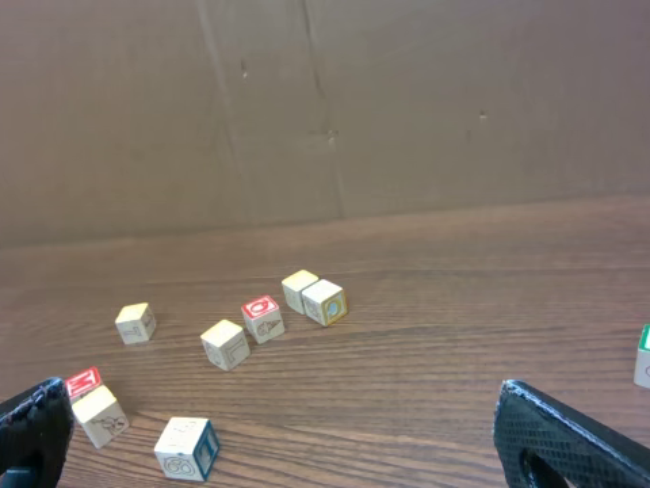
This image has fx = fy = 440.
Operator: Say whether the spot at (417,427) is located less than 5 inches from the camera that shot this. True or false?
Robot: False
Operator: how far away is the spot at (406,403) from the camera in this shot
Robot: ~13 inches
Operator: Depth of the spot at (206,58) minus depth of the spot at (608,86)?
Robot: ~3 inches
